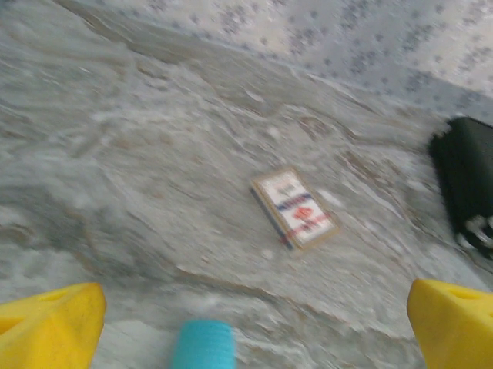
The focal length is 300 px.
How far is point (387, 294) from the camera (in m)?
0.31
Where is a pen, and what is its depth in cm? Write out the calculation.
Location: (202, 345)
Edge pixels: (175, 344), (235, 344)
Span in the image = 235 - 175 = 60 px
Real span ≈ 4.1 cm
Depth = focal length × real span / span in the image = 300 × 4.1 / 60 = 20.5 cm
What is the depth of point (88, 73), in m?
0.36
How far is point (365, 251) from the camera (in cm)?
32.9
